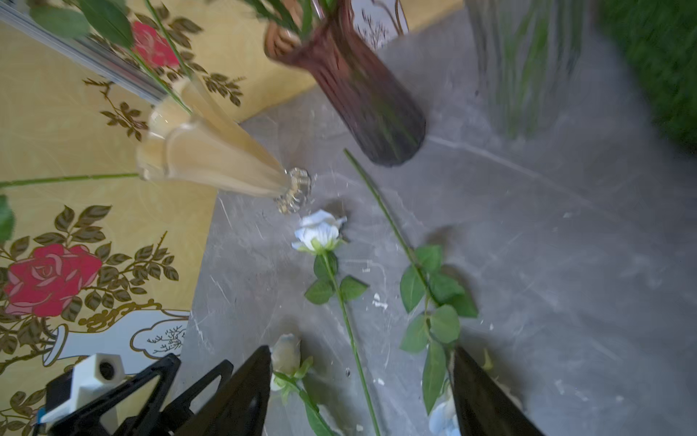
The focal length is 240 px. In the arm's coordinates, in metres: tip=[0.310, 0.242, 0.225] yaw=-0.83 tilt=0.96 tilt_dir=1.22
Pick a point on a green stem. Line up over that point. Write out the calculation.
Green stem: pixel (325, 258)
Where the gripper would land: (467, 333)
Error right in the image ≈ -0.194 m
Error up in the image ≈ 0.095 m
Image right, in the arm's axes = (cos(yaw), sin(yaw)) = (cos(-0.83), sin(-0.83)) = (0.675, -0.738)
Image up, in the arm's axes = (-sin(yaw), cos(yaw)) = (0.738, 0.675)
Move = error right × image right + error up × image up = -0.194 × (0.675, -0.738) + 0.095 × (0.738, 0.675) = (-0.061, 0.207) m
Target = tip + move = (0.310, 0.242) + (-0.061, 0.207) = (0.249, 0.449) m
Length of the move = √((-0.061)² + 0.207²) = 0.216 m
Lined up before moving (within 0.02 m)? 0.216 ≥ 0.02, so no
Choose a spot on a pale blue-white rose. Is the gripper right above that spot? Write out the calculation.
Pale blue-white rose: pixel (318, 237)
Where the gripper would land: (467, 333)
Error right in the image ≈ -0.182 m
Error up in the image ≈ 0.116 m
Image right, in the arm's axes = (cos(yaw), sin(yaw)) = (cos(-0.83), sin(-0.83)) = (0.675, -0.738)
Image up, in the arm's axes = (-sin(yaw), cos(yaw)) = (0.738, 0.675)
Move = error right × image right + error up × image up = -0.182 × (0.675, -0.738) + 0.116 × (0.738, 0.675) = (-0.037, 0.213) m
Target = tip + move = (0.310, 0.242) + (-0.037, 0.213) = (0.273, 0.455) m
Length of the move = √((-0.037)² + 0.213²) = 0.216 m
Lined up (within 0.02 m)? 0.216 ≥ 0.02, so no
